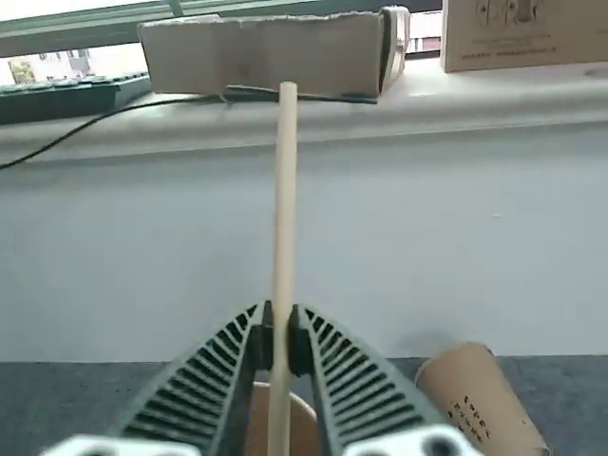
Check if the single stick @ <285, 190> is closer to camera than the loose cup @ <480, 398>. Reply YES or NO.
YES
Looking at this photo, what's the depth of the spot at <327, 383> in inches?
I'd say 3.7 inches.
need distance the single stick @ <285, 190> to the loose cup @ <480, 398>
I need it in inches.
They're about 10.5 inches apart.
